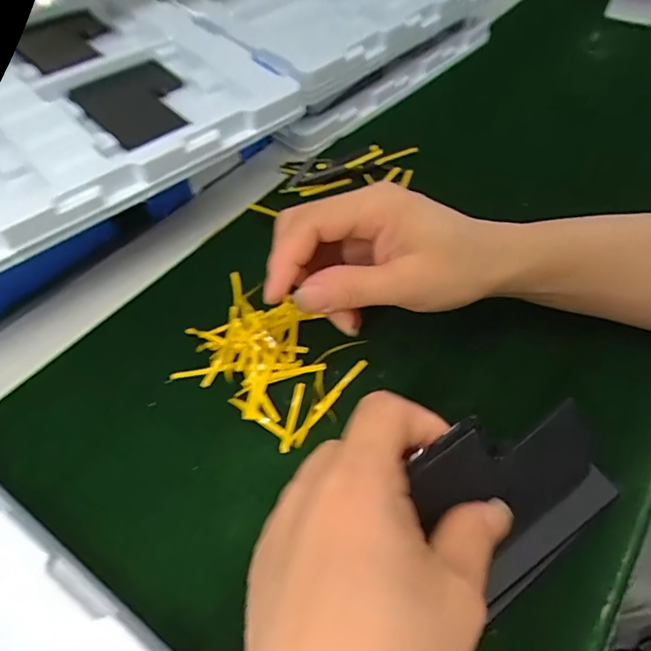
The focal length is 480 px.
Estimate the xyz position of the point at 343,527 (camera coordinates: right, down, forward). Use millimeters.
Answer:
(5, 60, 143)

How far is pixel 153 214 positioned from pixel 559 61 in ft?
1.38

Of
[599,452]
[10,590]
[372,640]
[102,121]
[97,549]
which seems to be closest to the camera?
[372,640]

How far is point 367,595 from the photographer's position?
0.437 ft

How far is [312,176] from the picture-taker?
374mm

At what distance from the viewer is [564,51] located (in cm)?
45.6

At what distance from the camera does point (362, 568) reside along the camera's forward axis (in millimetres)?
137

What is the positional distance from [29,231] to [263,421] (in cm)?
14.9

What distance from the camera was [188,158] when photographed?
27.3 centimetres

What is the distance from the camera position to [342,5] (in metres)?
0.43

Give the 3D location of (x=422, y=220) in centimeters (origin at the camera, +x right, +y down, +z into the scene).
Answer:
(4.7, -5.0, 23.2)

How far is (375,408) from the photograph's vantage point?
178 mm

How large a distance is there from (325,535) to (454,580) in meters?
0.04

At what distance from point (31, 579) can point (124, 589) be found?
0.123ft

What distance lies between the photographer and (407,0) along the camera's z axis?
575 millimetres

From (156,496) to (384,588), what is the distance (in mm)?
145

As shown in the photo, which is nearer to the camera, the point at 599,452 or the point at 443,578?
the point at 443,578

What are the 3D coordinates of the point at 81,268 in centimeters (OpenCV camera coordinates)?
(-16.4, -3.8, 32.4)

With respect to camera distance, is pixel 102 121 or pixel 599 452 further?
pixel 102 121

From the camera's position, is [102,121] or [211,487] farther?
[102,121]

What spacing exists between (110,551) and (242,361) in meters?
0.11

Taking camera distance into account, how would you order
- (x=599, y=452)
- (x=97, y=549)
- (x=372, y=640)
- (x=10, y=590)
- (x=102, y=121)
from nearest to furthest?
(x=372, y=640) → (x=10, y=590) → (x=97, y=549) → (x=599, y=452) → (x=102, y=121)

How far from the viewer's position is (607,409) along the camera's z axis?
0.879ft
